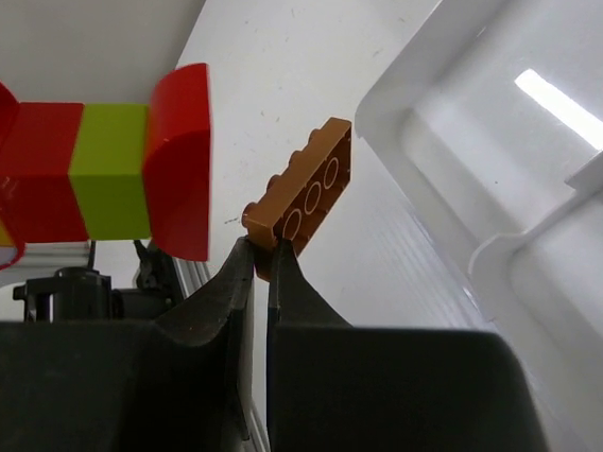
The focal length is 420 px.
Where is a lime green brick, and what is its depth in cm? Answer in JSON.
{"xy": [105, 171], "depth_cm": 11.4}
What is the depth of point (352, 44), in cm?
31.0
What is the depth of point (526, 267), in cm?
19.8
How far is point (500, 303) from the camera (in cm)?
18.5
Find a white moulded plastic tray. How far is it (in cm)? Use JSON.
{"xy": [487, 120], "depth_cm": 22.3}
